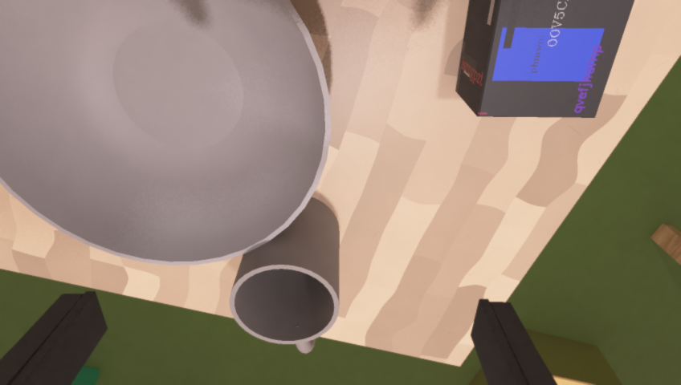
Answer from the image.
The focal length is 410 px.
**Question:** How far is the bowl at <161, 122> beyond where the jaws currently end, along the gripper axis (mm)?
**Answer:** 182mm

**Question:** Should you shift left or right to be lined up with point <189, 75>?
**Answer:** Left

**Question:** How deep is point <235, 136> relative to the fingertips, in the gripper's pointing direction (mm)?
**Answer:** 181mm

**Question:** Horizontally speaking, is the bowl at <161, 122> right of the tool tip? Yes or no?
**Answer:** No

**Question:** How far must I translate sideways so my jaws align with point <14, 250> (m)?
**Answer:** Left 0.246m

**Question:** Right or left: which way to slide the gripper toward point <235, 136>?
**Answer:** Left

